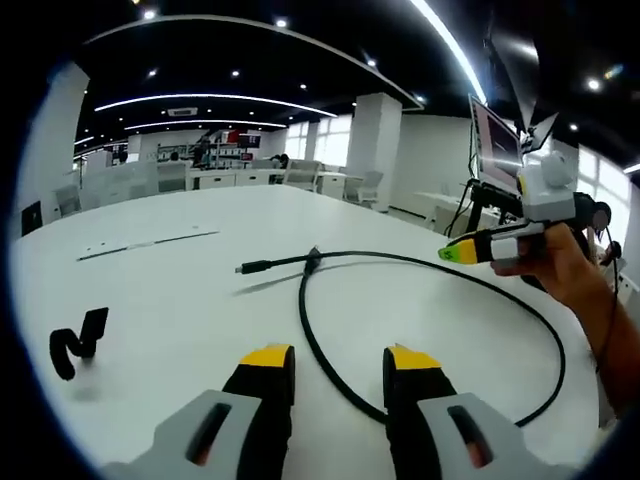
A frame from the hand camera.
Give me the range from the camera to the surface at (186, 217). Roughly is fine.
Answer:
The estimated depth of the surface at (186, 217) from the camera is 0.39 m.
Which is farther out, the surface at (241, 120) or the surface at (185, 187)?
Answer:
Ranking the surface at (241, 120) and the surface at (185, 187) by depth, the farther comes out as the surface at (241, 120).
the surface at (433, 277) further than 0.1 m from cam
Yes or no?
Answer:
Yes.
